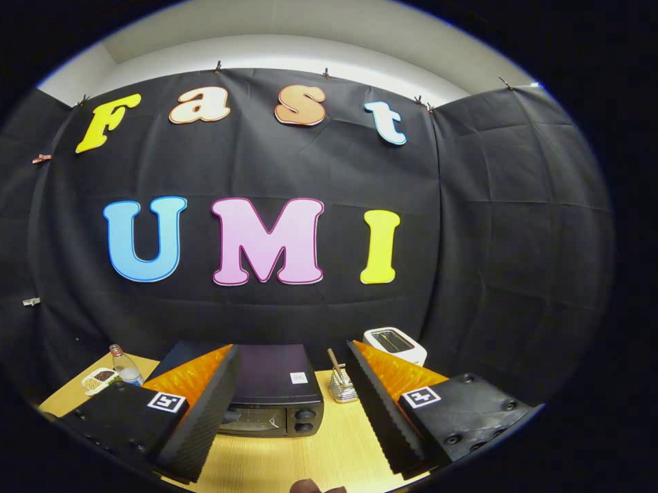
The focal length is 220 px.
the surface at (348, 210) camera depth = 31.8 inches.
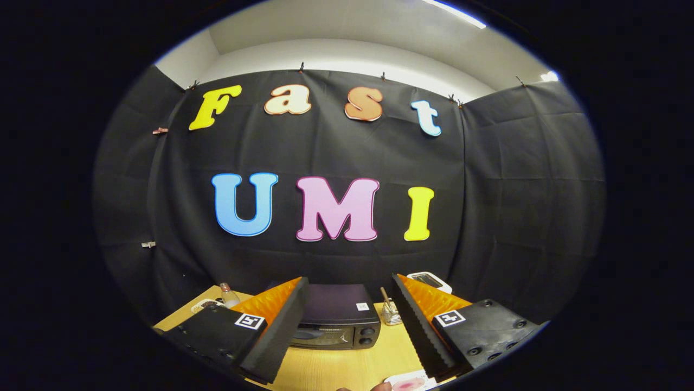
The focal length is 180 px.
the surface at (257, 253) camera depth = 28.1 inches.
